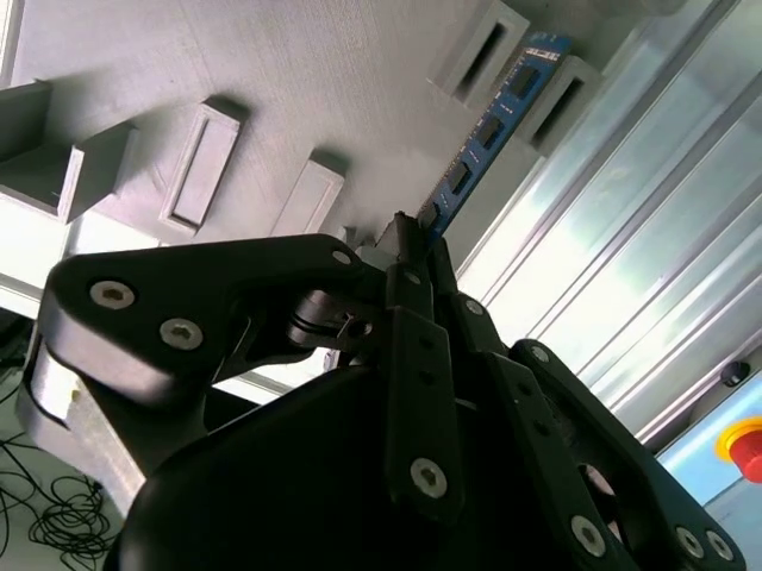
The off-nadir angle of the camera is 31°.
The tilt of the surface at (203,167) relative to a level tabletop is 3°.
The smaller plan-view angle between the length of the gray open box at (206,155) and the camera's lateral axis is 60°.
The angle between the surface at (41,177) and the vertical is 4°.
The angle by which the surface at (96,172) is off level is 88°.
